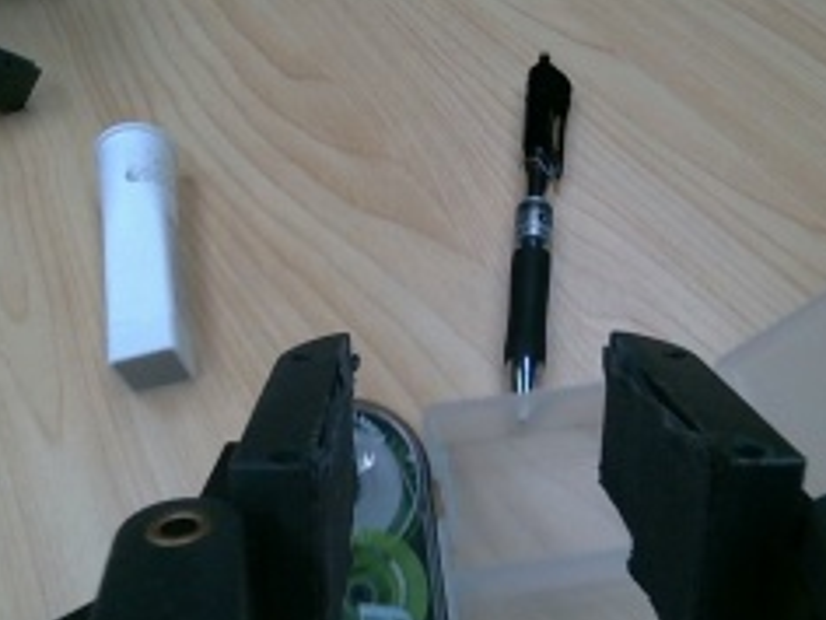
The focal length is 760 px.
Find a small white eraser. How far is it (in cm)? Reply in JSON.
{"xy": [152, 352], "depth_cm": 20.4}
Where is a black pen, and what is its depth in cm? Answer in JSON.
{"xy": [547, 89], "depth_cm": 26.9}
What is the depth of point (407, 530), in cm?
17.9
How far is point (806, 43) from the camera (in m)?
0.28
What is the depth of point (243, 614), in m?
0.06
